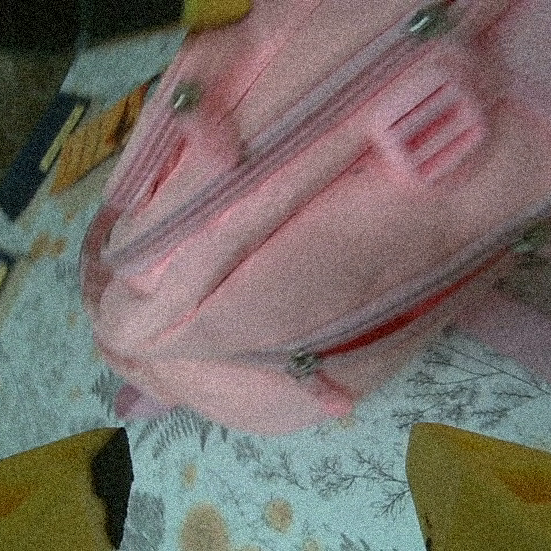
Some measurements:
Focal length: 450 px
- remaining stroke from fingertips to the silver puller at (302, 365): 7.7 cm.
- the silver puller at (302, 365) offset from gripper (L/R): Right 1.6 cm.
